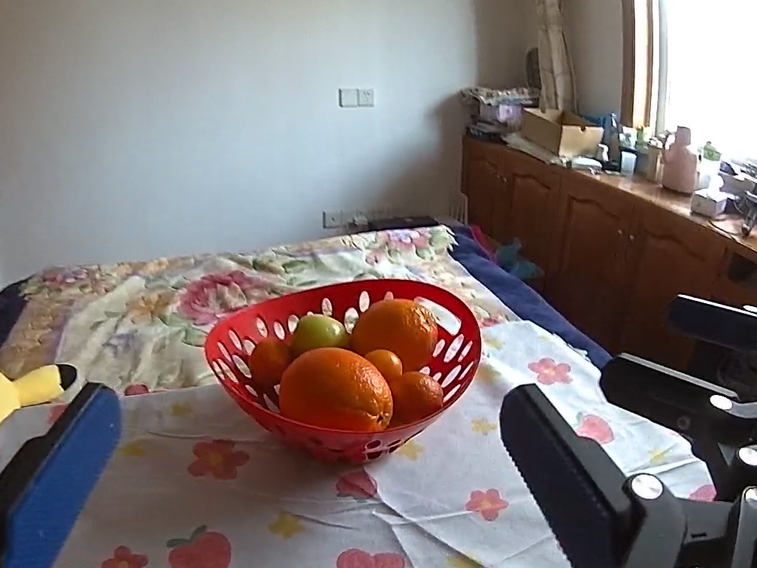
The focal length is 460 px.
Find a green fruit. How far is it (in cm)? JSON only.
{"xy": [319, 334], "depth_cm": 41.0}
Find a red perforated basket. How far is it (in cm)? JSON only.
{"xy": [460, 355], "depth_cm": 40.0}
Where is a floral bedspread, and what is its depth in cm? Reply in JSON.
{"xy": [167, 299], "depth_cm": 120.2}
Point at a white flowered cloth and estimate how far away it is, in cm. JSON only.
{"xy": [317, 554], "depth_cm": 28.4}
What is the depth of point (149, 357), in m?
0.957
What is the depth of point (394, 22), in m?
1.962
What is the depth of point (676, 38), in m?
1.330
